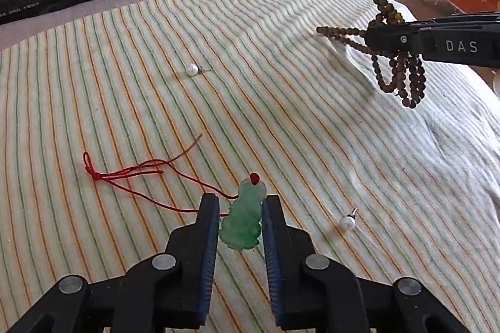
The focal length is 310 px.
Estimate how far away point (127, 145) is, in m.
0.175
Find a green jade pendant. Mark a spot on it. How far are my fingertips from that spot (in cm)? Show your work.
Where the fingertips would meet: pixel (237, 206), depth ≈ 13.1 cm
Green jade pendant: pixel (241, 228), depth ≈ 11.6 cm
Forward = object depth − fingertip depth = 11.6 − 13.1 = -1.5 cm
Right of the fingertips ≈ 0.2 cm
Down from the fingertips ≈ 0.6 cm
Total distance = √(forward² + right² + down²) = √((-1.5)² + 0.2² + 0.6²) = 1.6 cm
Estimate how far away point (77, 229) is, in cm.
13.8
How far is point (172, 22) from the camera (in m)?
0.261
